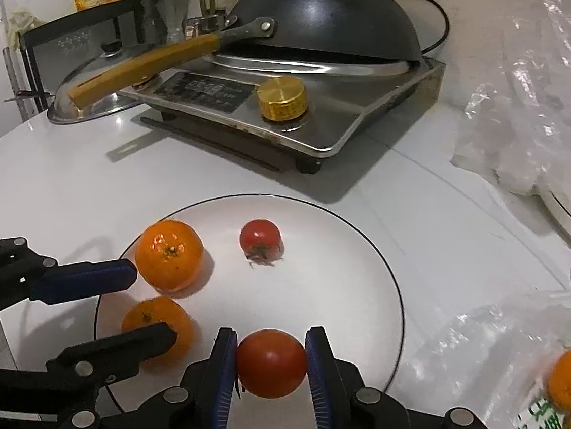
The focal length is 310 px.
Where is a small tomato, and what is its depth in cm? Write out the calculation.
Pixel: (259, 237)
Endpoints: (240, 246), (281, 236)
Apparent size = √((281 − 240)² + (246 − 236)²) = 42 px
True size ≈ 2.8 cm
Distance from the camera = focal length × true size ÷ apparent size = 310 × 2.8 ÷ 42 = 20.7 cm
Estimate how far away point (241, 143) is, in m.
0.31
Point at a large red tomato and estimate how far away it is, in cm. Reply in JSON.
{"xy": [272, 363], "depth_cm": 10.8}
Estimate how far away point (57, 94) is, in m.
0.46
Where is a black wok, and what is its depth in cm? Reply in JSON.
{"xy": [325, 18], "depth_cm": 28.5}
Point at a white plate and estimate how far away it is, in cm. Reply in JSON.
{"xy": [325, 236], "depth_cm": 21.1}
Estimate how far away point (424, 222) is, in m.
0.25
